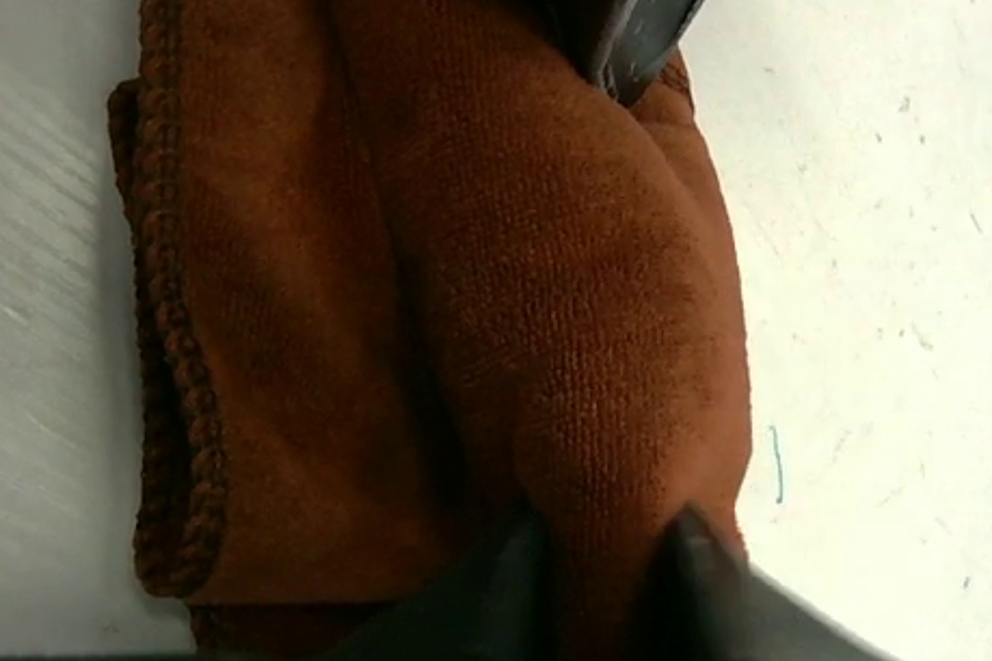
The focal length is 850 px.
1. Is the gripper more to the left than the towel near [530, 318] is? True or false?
false
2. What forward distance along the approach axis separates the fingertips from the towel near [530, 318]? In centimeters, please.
1.1 cm
